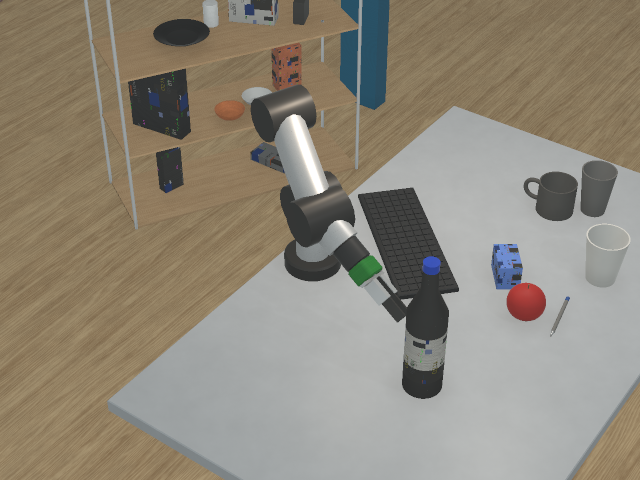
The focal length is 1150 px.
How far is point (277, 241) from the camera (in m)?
3.978
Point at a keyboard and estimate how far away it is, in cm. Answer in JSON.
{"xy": [404, 240], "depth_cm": 249.5}
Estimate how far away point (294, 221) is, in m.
2.208
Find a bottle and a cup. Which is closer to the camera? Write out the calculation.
Bottle: at (425, 336), depth ≈ 205.5 cm
Cup: at (596, 187), depth ≈ 252.6 cm
Comparison: 205.5 < 252.6
Closer to the camera: bottle
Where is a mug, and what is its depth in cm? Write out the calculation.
Location: (554, 195)
Opposite edges: (551, 172), (551, 220)
Span in the image = 220 - 172 = 48 px
Actual span ≈ 11.2 cm
Depth = focal length × actual span / span in the image = 1150 × 11.2 / 48 = 268.3 cm
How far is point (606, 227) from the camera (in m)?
2.392
